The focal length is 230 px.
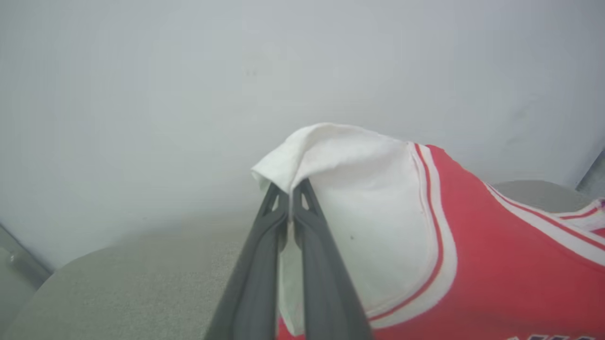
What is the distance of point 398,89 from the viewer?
520 mm

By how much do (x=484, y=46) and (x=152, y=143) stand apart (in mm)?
767

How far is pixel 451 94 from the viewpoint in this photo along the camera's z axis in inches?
21.43

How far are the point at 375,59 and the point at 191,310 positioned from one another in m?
0.54

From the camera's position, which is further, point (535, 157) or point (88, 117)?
point (535, 157)

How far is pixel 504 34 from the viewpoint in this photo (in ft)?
1.62

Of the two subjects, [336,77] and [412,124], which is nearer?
[336,77]

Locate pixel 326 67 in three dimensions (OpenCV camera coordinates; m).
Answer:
(0.053, -0.195, 0.474)

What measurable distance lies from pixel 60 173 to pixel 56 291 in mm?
291

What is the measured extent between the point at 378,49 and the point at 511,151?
1.747ft

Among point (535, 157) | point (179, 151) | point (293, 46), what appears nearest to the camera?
point (293, 46)

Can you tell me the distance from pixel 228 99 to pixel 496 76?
63.0cm

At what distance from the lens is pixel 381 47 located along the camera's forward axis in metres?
0.47

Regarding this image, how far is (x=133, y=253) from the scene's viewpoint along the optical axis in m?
0.40

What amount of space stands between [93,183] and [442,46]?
2.785 feet

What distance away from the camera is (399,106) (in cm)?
53.8

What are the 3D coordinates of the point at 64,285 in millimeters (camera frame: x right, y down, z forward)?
(-380, 200, 348)

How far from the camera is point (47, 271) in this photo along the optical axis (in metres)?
0.60

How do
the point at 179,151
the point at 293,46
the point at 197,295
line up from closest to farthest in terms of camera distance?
the point at 197,295
the point at 293,46
the point at 179,151

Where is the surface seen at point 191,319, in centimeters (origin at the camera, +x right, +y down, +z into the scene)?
(-14.2, 20.6, 29.4)

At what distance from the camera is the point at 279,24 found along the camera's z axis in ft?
1.40

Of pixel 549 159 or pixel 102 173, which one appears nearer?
pixel 102 173

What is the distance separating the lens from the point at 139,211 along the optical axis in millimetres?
584
